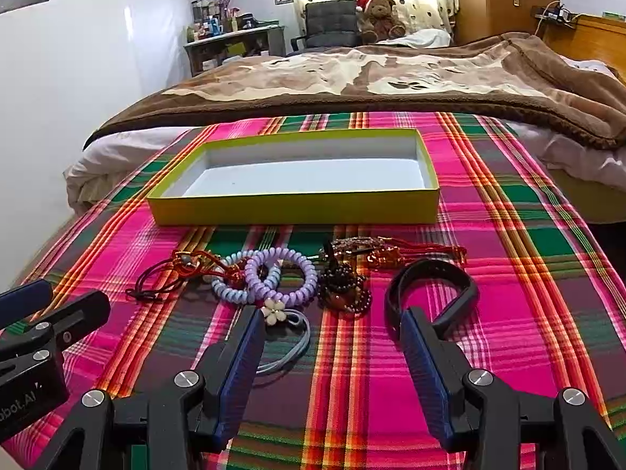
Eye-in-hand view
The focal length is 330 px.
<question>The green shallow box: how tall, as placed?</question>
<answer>Approximately 3.3cm.</answer>
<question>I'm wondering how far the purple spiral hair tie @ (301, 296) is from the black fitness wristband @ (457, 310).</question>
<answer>Approximately 10.0cm.</answer>
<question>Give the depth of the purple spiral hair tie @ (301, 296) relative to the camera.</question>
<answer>Approximately 21.5cm.</answer>
